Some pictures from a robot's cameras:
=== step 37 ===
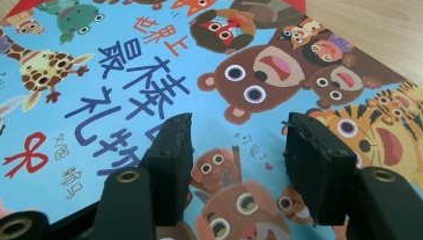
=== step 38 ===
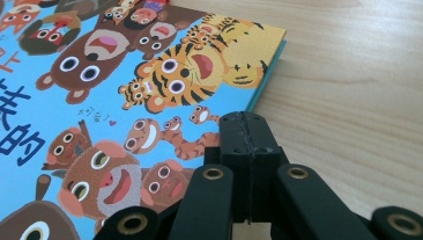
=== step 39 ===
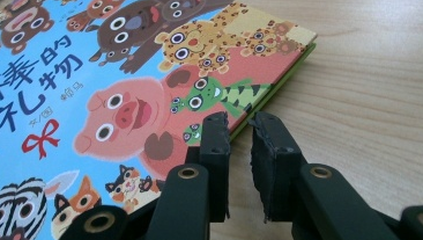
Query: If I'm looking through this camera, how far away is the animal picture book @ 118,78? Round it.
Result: Approximately 16 centimetres.
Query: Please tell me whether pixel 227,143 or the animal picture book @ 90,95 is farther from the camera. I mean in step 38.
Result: The animal picture book @ 90,95 is farther.
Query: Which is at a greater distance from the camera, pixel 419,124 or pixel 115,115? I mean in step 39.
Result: Pixel 115,115 is the farther one.
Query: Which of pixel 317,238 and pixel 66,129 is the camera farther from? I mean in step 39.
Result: Pixel 66,129.
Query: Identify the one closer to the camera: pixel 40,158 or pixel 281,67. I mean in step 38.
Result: Closer: pixel 40,158
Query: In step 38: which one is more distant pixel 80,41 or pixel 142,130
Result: Pixel 80,41, it's more distant.
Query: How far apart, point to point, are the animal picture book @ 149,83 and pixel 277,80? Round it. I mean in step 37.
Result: About 7 centimetres.
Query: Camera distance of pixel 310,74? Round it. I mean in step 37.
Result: Close to 13 centimetres.
